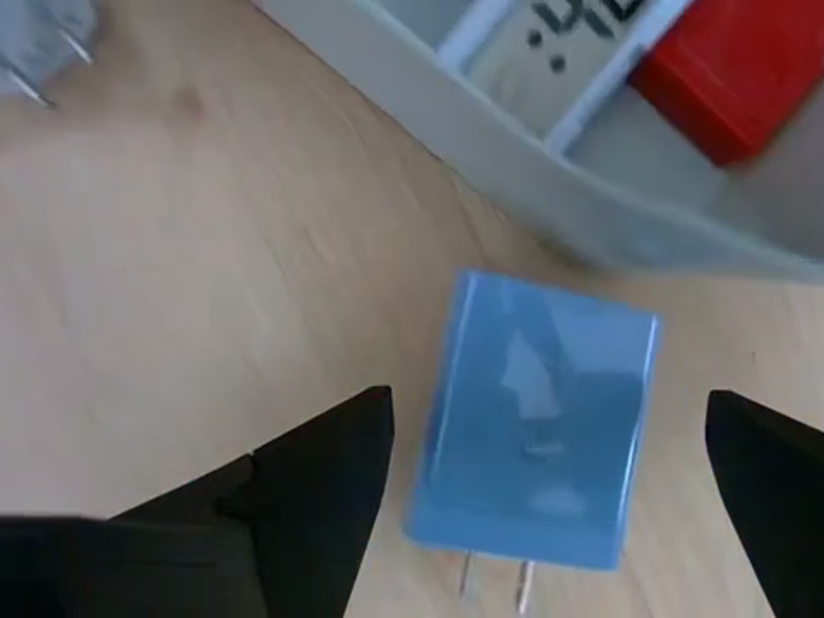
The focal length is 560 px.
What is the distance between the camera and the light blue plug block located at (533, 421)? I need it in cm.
11.5 cm
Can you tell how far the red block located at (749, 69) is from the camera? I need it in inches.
5.2 in
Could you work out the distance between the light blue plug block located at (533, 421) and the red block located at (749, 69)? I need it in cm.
9.8 cm
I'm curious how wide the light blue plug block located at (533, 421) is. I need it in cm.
4.4 cm
